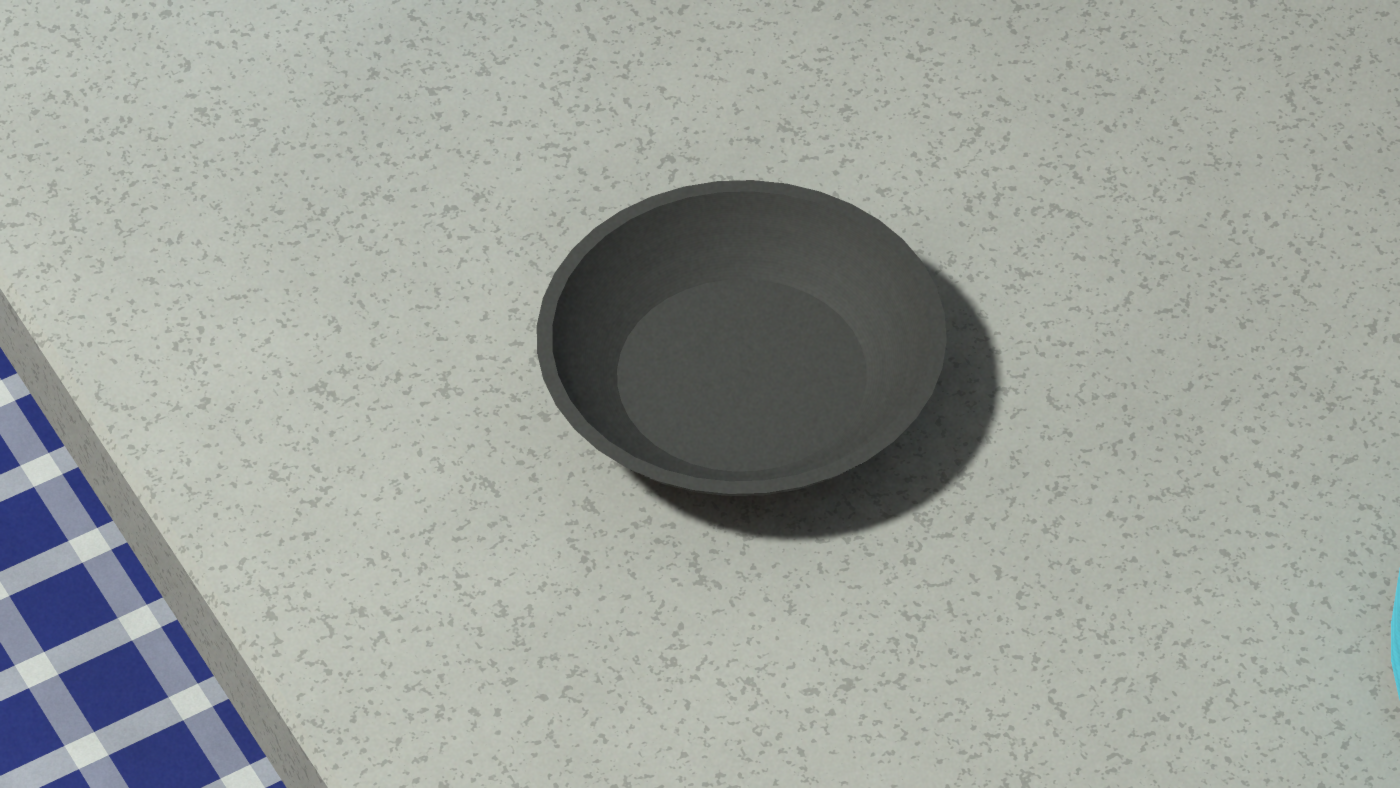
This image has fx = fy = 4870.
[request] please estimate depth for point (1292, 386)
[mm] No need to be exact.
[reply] 945 millimetres.
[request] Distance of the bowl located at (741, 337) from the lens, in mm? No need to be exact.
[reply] 950 millimetres.
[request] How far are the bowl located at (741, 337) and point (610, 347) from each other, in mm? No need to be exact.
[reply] 26 millimetres.
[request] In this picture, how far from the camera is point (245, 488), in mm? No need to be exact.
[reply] 933 millimetres.
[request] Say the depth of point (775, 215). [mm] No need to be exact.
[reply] 958 millimetres.
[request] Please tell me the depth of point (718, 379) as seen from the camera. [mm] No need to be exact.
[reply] 943 millimetres.
